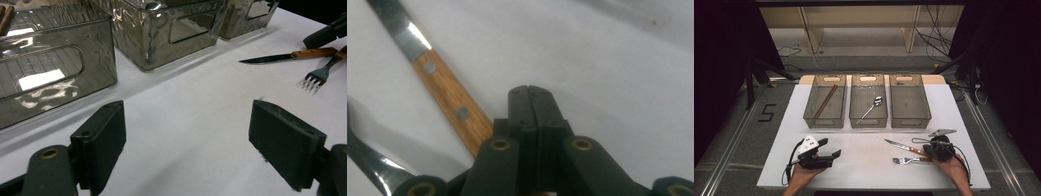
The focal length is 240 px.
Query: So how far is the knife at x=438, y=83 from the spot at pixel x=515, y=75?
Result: ~1.5 inches
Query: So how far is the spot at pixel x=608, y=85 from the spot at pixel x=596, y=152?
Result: ~2.4 inches
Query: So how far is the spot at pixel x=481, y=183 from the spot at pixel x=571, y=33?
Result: ~3.8 inches
